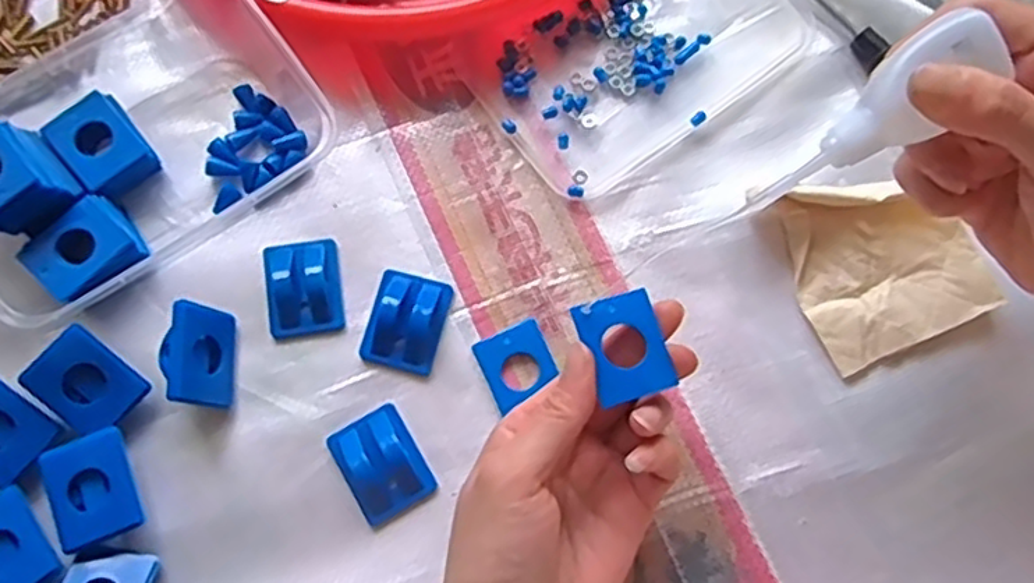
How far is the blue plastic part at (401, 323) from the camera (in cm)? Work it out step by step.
Opposite edges: (421, 276), (392, 369)
True span ≈ 4.5 cm
Span in the image = √((421 - 392)² + (369 - 276)²) = 97 px
Focal length ≈ 800 px
Distance = focal length · true span / span in the image = 800 · 4.5 / 97 = 37.1 cm
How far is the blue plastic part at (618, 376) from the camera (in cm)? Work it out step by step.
Opposite edges: (608, 297), (641, 398)
True span ≈ 4.1 cm
Span in the image = √((641 - 608)² + (398 - 297)²) = 106 px
Distance = focal length · true span / span in the image = 800 · 4.1 / 106 = 30.9 cm
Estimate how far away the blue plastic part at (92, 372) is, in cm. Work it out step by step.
Opposite edges: (45, 349), (123, 417)
True span ≈ 4.6 cm
Span in the image = √((123 - 45)² + (417 - 349)²) = 103 px
Distance = focal length · true span / span in the image = 800 · 4.6 / 103 = 35.7 cm
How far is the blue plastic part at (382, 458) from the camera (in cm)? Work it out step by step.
Opposite edges: (356, 420), (407, 510)
True span ≈ 4.5 cm
Span in the image = √((407 - 356)² + (510 - 420)²) = 103 px
Distance = focal length · true span / span in the image = 800 · 4.5 / 103 = 35.0 cm
